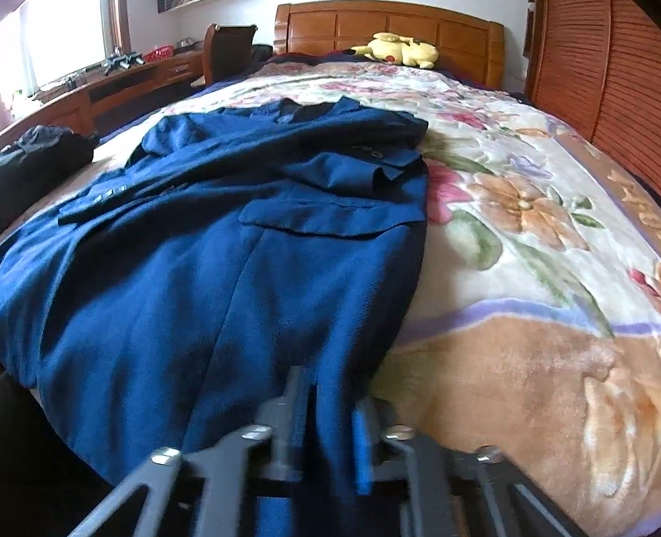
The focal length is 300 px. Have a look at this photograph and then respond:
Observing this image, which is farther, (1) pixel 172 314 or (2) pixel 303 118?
(2) pixel 303 118

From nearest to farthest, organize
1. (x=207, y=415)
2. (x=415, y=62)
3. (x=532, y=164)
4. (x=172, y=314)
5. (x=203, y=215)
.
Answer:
1. (x=207, y=415)
2. (x=172, y=314)
3. (x=203, y=215)
4. (x=532, y=164)
5. (x=415, y=62)

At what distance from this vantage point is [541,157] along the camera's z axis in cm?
41.1

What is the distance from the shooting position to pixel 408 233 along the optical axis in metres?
0.191

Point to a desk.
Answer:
[137, 76]

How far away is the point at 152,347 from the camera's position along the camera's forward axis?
0.389 ft

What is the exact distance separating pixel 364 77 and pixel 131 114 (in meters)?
1.246

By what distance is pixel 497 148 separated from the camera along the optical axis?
0.416 meters

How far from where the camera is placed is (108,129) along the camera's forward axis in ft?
3.588

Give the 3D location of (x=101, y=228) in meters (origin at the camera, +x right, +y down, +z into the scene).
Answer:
(-0.163, -0.034, 0.165)

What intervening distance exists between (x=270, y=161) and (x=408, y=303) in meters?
0.191

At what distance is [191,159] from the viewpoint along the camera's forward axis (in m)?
0.285

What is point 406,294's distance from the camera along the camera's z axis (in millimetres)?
162

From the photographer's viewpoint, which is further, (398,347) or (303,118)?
(303,118)

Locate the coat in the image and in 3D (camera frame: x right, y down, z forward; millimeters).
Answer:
(214, 262), at (-67, -5, 164)

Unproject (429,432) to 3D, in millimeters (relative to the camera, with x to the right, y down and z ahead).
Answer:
(41, 67, 105)

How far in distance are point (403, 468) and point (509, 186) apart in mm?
347

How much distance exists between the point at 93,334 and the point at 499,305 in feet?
0.773

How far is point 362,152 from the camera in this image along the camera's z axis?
289 mm
